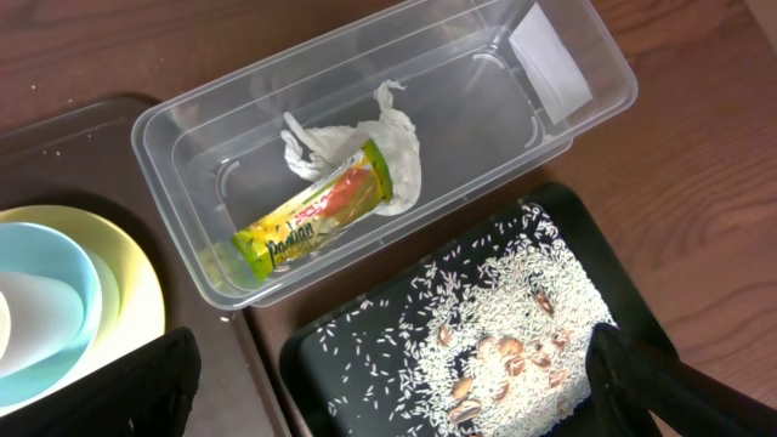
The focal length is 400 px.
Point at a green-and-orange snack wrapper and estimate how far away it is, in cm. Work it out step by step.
Location: (308, 220)
Edges: (247, 262), (386, 165)
Apparent size = √((386 − 247)² + (262 − 165)²) = 169 px
Physical size ≈ 13.1 cm
Depth = focal length × physical size / apparent size = 400 × 13.1 / 169 = 31.0 cm
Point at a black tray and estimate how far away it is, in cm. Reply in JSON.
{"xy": [308, 376], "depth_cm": 31.5}
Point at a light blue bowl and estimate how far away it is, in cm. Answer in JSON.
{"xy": [39, 253], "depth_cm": 26.6}
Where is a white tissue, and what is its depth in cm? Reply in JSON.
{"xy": [333, 141], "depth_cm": 31.7}
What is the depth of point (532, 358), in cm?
33.3
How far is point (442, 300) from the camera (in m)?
0.334
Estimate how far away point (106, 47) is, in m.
0.348
